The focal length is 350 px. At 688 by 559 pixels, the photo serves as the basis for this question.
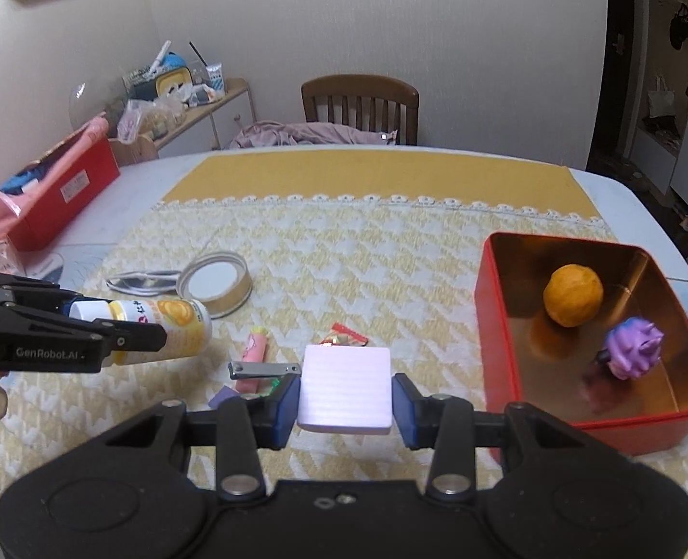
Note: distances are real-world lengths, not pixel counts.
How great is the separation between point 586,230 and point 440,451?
44.9 cm

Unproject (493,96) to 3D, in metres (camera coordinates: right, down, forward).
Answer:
(0.517, -0.647, 1.061)

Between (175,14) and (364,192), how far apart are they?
122.1 centimetres

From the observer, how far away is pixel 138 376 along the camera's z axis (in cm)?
28.6

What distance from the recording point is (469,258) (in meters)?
0.37

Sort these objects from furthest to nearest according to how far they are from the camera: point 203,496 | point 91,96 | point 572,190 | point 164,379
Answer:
point 91,96
point 572,190
point 164,379
point 203,496

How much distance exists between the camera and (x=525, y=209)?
428 millimetres

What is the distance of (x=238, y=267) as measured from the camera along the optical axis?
14.00 inches

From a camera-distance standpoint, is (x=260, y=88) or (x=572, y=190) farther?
(x=260, y=88)

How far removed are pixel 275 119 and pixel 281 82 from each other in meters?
0.15

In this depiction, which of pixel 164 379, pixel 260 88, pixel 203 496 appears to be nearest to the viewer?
pixel 203 496

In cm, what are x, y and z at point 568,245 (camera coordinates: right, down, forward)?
(20.7, -3.4, 28.4)

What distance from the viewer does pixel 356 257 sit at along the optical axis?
0.38m

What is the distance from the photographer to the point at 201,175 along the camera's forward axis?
59.8 cm

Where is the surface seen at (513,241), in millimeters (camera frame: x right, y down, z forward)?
(150, -35, 293)

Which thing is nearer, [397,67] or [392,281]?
[392,281]

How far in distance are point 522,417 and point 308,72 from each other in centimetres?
131.4

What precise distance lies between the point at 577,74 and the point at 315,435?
1.37 m

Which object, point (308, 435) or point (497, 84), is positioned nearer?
point (308, 435)

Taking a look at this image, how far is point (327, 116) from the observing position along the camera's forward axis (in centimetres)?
120.9

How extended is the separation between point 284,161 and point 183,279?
12.76 inches

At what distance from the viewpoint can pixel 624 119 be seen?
2097 millimetres

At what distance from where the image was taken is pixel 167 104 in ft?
2.72
